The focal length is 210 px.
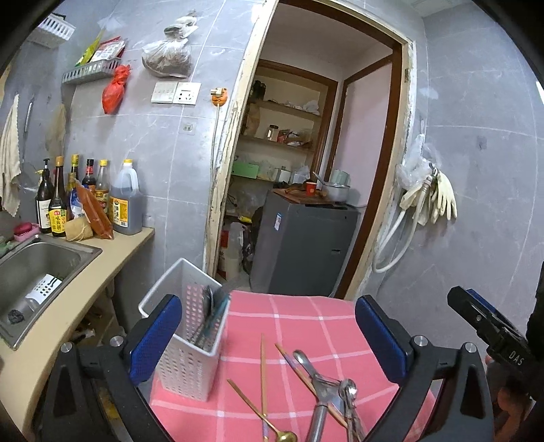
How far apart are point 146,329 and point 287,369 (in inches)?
12.23

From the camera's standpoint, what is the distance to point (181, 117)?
581 millimetres

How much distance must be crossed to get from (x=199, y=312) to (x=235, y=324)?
0.11 metres

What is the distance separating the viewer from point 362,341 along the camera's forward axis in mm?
375

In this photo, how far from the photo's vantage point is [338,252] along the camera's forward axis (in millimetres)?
1312

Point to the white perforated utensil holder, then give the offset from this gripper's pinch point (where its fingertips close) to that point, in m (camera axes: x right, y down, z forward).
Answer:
[190,360], offset (-0.079, 0.092, 0.046)

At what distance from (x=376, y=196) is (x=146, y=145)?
0.99m

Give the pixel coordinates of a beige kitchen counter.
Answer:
(68, 306)

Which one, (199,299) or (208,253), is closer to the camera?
(199,299)

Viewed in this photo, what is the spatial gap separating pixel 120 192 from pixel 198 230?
32.1cm

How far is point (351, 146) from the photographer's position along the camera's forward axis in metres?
1.45

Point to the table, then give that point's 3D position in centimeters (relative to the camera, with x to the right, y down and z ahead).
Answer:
[306, 316], at (8.1, 17.2, 42.8)

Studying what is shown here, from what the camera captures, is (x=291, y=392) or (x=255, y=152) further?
(x=255, y=152)

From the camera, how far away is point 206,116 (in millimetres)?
597

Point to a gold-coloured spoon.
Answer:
(269, 422)

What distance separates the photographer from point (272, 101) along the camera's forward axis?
66.43 inches

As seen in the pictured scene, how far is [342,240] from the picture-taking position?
129.0cm

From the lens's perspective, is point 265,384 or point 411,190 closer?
point 265,384

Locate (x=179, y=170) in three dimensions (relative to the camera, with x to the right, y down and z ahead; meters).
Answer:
(-0.306, -0.227, 0.650)

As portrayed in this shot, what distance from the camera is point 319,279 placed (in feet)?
4.44

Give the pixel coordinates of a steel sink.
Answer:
(37, 262)

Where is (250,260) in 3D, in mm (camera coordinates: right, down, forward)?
(-165, 206, 1829)
